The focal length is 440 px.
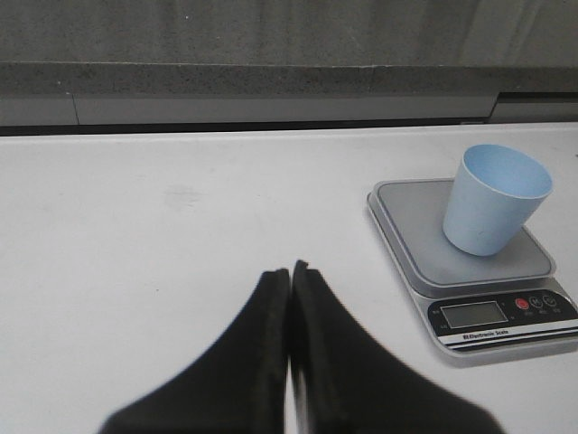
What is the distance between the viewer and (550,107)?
26.83 inches

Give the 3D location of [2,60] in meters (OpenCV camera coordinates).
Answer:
(-0.303, -0.146, 0.474)

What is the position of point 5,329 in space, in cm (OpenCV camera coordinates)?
(-21.7, 10.0, 34.4)

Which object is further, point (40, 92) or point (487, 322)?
point (40, 92)

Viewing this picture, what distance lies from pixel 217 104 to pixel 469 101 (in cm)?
35.4

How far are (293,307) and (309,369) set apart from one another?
0.024m

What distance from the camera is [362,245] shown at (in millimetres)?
453

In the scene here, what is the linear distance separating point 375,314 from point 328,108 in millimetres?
305

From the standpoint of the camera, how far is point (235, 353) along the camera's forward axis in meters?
0.073

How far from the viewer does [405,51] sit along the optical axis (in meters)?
0.592

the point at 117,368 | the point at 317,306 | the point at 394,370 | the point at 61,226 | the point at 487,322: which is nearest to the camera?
the point at 394,370

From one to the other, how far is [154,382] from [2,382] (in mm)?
104

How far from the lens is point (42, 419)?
0.979 feet

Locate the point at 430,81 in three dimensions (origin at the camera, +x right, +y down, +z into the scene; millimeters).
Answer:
(180, -150, 573)

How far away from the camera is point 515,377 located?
1.180ft

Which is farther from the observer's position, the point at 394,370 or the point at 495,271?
the point at 495,271

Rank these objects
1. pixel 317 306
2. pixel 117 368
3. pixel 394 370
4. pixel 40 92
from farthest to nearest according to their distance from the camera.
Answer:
1. pixel 40 92
2. pixel 117 368
3. pixel 317 306
4. pixel 394 370

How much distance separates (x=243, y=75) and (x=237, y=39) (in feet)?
0.254

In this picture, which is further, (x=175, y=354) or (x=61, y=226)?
(x=61, y=226)

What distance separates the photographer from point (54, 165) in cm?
49.7

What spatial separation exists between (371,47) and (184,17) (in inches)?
10.09

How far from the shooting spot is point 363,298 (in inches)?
15.84

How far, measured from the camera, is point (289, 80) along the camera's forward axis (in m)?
0.540
